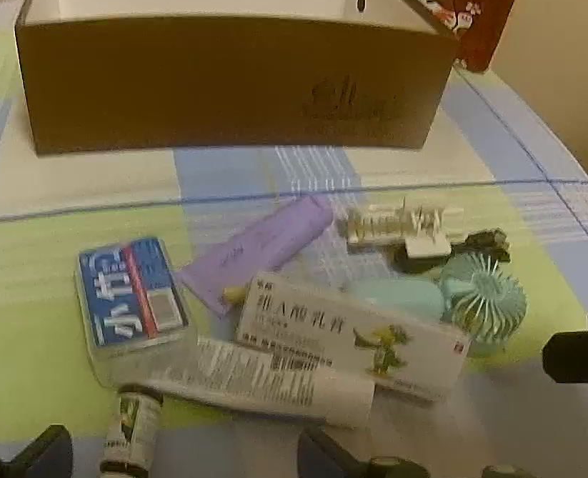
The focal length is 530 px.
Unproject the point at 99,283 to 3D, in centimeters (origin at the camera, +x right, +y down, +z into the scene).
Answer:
(-10.5, 2.3, 27.6)

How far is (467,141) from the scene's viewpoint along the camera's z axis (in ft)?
1.71

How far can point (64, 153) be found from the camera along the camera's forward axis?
15.69 inches

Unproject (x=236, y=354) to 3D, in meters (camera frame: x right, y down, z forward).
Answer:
(-0.031, 0.063, 0.287)

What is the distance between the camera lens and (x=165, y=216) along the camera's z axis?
14.56 inches

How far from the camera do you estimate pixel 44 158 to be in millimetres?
393

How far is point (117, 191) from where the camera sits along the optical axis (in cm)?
38.0

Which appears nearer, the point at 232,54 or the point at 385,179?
the point at 232,54

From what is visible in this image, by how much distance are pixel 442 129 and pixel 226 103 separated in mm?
239

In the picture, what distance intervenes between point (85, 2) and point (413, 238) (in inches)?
17.31

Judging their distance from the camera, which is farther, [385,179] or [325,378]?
[385,179]

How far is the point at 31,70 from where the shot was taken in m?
0.34

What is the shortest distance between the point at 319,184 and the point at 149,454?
26.0cm

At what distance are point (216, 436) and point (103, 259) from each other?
4.70 inches

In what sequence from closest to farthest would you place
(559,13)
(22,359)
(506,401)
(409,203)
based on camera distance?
(22,359) < (506,401) < (409,203) < (559,13)

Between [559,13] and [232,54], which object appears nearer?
[232,54]

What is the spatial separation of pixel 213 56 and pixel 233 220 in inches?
4.76

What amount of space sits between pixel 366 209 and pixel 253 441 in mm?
183

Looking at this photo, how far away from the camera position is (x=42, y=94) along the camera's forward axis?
35.3 centimetres

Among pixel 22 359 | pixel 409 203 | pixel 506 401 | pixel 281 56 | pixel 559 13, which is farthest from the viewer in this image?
pixel 559 13

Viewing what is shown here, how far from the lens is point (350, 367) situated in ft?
0.93

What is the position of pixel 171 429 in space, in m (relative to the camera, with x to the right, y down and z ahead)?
(-0.061, 0.098, 0.258)

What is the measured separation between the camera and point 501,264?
0.40 metres
